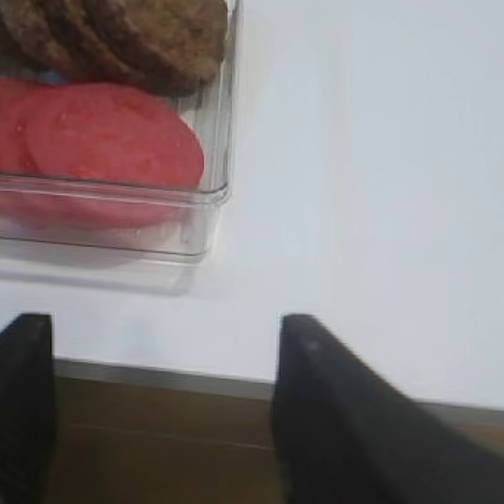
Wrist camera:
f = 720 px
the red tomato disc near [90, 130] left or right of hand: left
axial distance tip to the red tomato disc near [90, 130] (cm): 21.1
